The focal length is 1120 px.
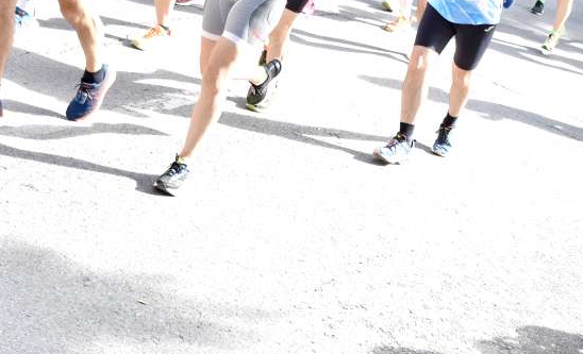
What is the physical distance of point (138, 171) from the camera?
5.73 metres

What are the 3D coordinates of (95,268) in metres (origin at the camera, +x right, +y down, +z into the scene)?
(-0.81, 0.38, 4.61)

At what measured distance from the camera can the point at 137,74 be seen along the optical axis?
24.1 ft

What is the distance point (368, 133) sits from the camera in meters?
7.50

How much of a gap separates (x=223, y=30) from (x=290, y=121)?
154 cm

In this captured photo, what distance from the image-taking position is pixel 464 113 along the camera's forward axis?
8.77 m

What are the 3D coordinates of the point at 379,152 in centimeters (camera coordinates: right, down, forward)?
(55, -15, 696)

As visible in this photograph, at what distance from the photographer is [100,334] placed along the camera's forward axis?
4.16 m

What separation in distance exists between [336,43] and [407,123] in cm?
291

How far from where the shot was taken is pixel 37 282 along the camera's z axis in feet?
14.4

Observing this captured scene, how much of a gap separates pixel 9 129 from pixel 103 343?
2057 mm

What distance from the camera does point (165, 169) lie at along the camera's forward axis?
585 cm

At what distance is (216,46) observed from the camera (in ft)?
18.5

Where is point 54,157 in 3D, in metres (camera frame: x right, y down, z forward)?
(-1.18, -0.10, 5.60)

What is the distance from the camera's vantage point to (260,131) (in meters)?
6.92
